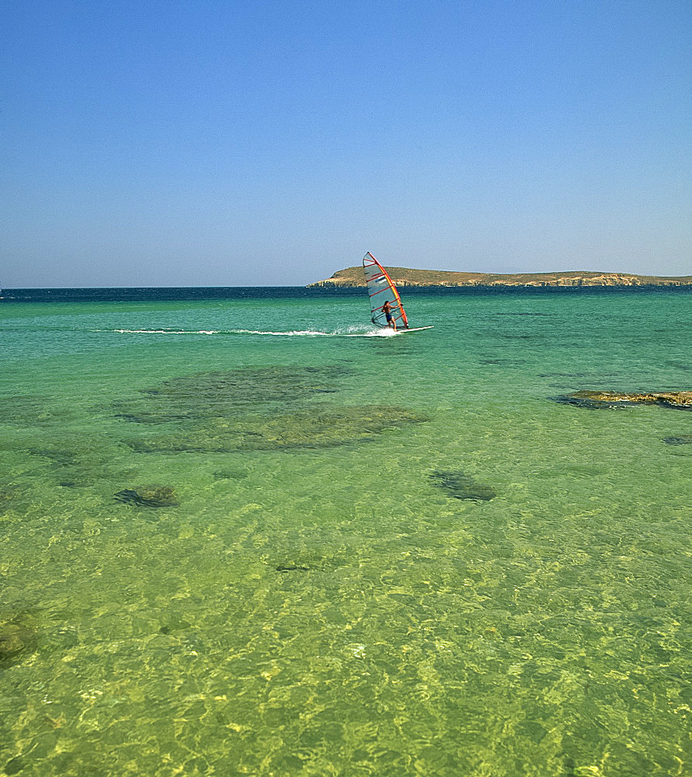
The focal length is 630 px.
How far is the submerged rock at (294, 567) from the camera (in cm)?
577.0
